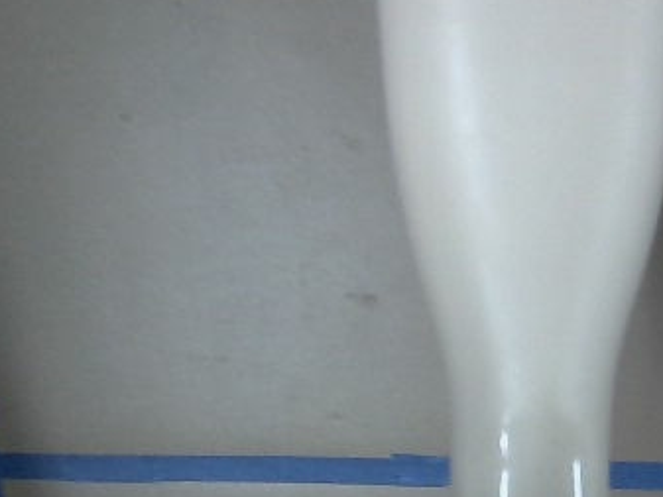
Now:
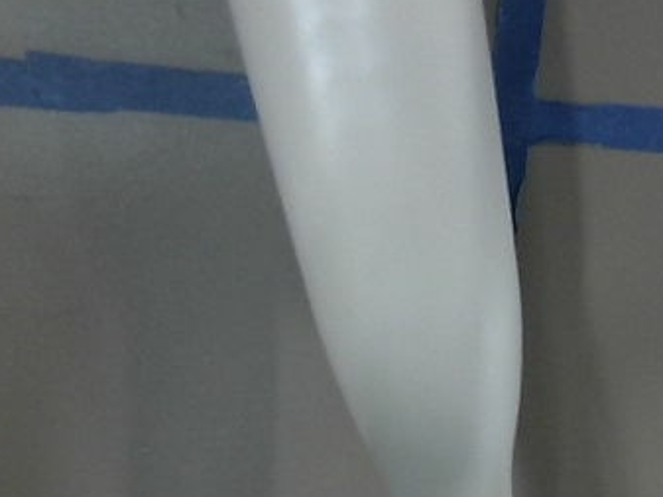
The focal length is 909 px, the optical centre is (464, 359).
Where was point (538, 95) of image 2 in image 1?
out of view
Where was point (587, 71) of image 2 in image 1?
out of view
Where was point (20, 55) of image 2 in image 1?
[389, 457]
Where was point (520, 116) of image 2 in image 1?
out of view
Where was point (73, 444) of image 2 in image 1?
out of view
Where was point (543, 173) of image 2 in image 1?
out of view
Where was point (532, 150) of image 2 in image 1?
out of view
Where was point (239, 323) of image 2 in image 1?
out of view
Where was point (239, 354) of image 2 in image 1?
out of view
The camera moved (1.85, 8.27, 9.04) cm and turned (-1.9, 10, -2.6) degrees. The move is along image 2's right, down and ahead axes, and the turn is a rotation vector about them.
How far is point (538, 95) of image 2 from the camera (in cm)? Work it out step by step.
In image 1: out of view, so can't triangulate
Estimated depth ≈ 19.9 cm
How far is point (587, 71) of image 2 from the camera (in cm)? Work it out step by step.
In image 1: out of view, so can't triangulate
Estimated depth ≈ 19.7 cm
